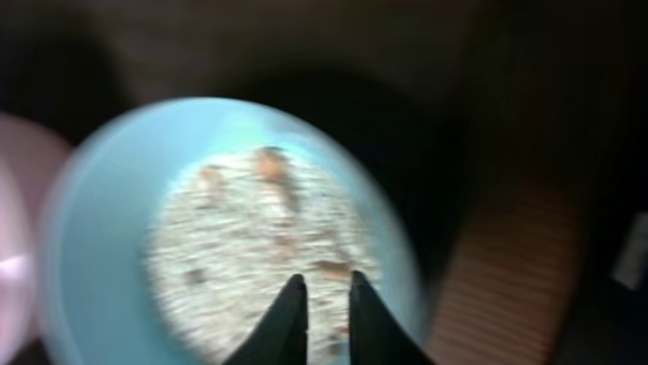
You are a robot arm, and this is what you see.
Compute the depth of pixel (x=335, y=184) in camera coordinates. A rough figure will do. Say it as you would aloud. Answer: one hundred twenty-three millimetres
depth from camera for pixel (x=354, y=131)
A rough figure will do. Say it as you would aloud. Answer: one hundred twenty-eight millimetres
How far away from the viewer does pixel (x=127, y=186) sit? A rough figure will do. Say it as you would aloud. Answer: one hundred twenty-one millimetres
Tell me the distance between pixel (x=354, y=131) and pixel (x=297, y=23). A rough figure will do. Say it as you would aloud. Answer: forty-seven millimetres
